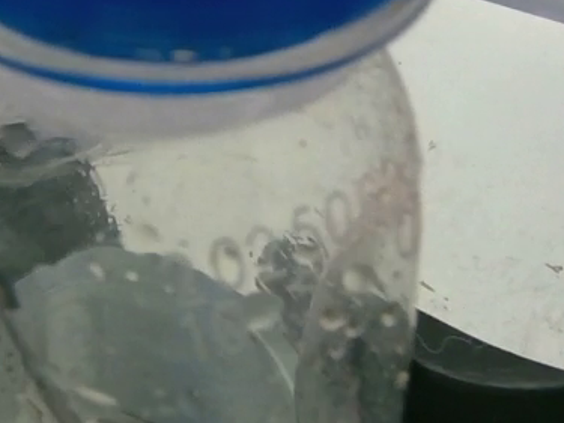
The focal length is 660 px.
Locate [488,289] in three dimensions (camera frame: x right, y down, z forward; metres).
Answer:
(0.148, 0.056, 0.524)

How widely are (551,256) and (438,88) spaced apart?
21.6cm

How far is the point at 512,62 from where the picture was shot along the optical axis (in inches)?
27.22

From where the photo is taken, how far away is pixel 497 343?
0.494m

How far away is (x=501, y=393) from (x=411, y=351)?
0.033 m

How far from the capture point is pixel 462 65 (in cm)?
69.9

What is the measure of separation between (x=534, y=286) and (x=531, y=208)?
7.6 centimetres

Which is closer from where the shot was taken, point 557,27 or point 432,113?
point 432,113

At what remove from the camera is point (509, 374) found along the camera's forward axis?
0.079 metres

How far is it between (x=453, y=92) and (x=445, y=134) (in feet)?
0.200

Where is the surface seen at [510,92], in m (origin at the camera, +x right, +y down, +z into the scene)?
(0.213, -0.115, 0.663)

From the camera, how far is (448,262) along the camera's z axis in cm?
54.4

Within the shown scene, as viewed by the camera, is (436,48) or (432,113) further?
(436,48)

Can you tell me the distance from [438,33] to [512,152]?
7.53 inches

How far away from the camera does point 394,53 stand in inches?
28.53

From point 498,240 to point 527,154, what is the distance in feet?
0.328

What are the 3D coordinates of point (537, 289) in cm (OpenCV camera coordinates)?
(18.1, 5.5, 52.0)

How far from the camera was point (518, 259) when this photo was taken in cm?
53.9

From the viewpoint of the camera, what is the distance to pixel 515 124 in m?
0.634

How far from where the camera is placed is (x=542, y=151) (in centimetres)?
61.0
